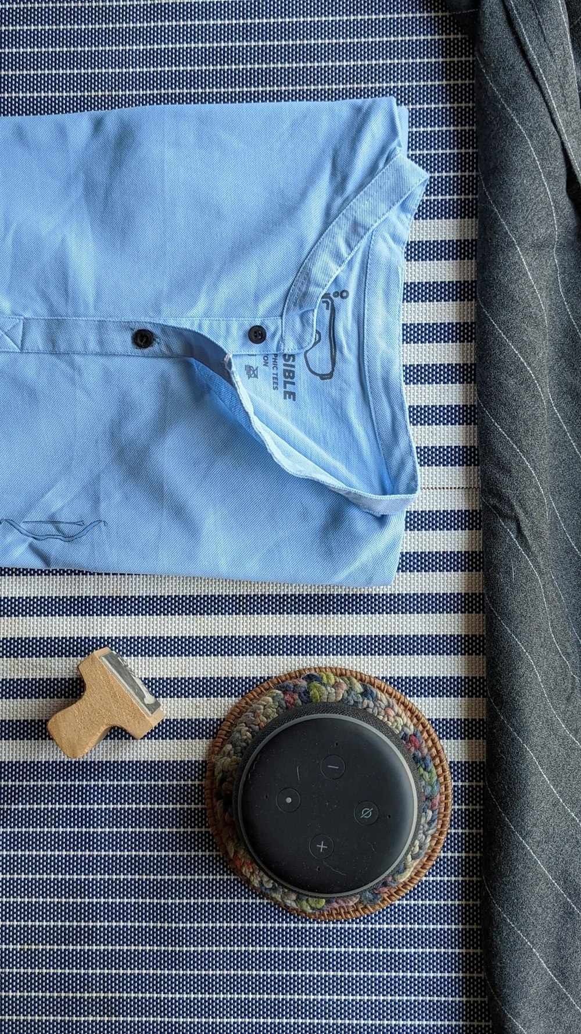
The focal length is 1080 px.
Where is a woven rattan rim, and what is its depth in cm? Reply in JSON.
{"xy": [432, 752], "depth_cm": 57.7}
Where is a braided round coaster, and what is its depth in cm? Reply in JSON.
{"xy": [352, 697], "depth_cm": 57.0}
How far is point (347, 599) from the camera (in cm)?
58.6
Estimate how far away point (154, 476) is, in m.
0.562
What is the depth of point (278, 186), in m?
0.558
